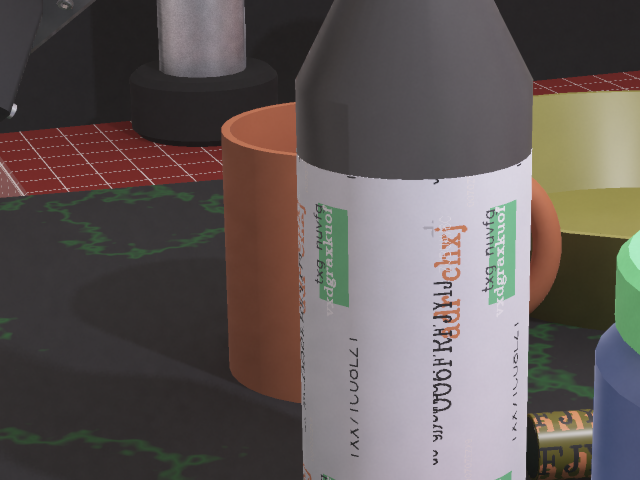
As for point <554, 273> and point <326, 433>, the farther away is point <554, 273>.
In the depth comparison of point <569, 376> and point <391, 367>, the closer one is point <391, 367>.
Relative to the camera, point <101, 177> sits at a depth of 895 millimetres.
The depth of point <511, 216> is 472 millimetres.
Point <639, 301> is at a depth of 299 millimetres.
